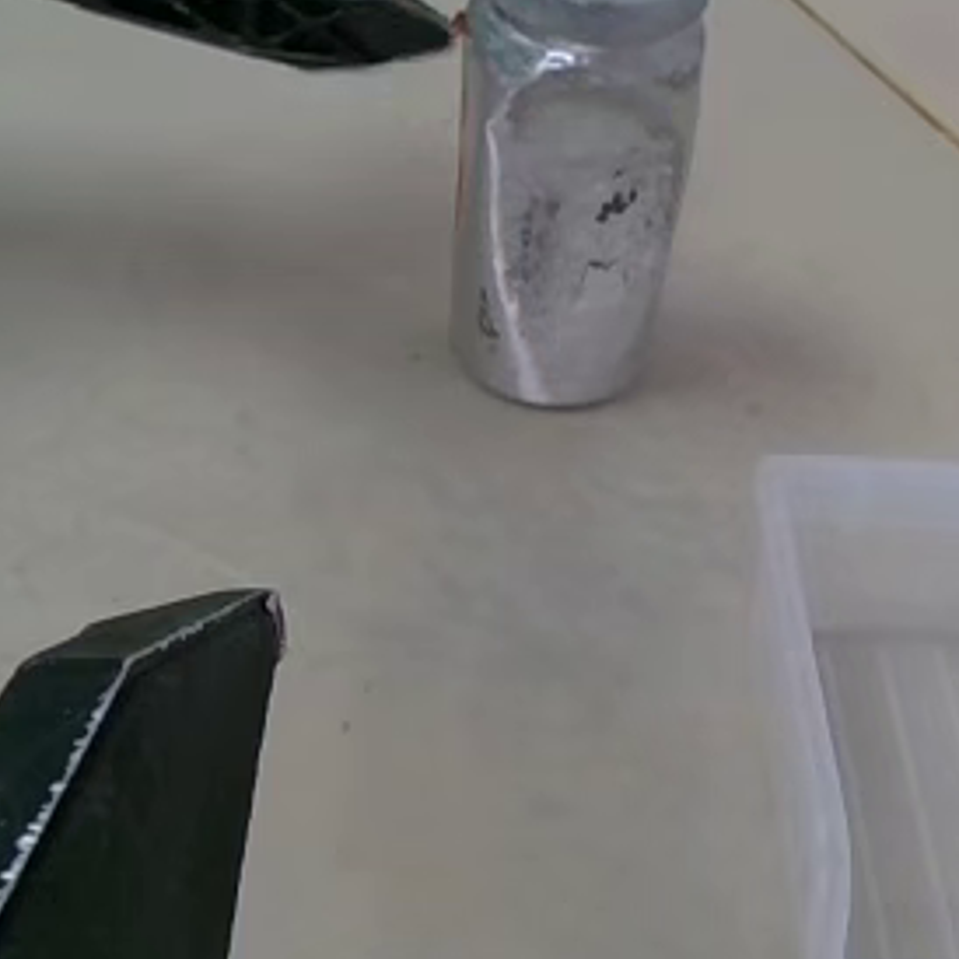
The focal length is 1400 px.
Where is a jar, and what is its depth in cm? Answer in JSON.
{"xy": [575, 197], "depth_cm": 30.3}
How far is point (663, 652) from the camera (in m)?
0.296
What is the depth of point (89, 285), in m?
0.356
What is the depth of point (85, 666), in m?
0.076
